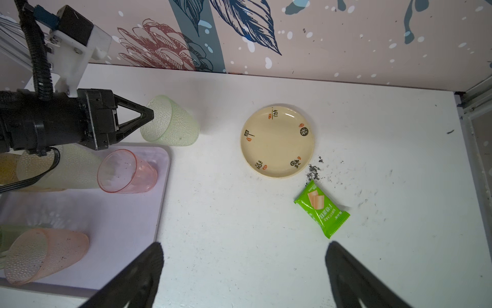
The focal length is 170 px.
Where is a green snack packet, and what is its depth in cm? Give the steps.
Pixel: (315, 202)
Edge pixels: (312, 218), (329, 199)
Span in pixels = sqrt((329 - 312)**2 + (218 - 199)**2) = 25 px
True span ~ 4.4 cm
Distance = focal length * true span / span in pixels = 170 * 4.4 / 25 = 29.9 cm
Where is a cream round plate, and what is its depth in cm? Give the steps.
Pixel: (277, 138)
Edge pixels: (240, 142), (314, 142)
Span in pixels = 314 - 240 = 74 px
True span ~ 15.0 cm
Distance = focal length * true span / span in pixels = 170 * 15.0 / 74 = 34.5 cm
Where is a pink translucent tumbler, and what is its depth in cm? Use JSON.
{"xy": [135, 176], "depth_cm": 29.7}
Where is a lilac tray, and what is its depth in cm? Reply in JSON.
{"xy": [118, 219], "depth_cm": 35.2}
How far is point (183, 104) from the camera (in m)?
0.431
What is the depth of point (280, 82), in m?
0.423
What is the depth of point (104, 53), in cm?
22.0
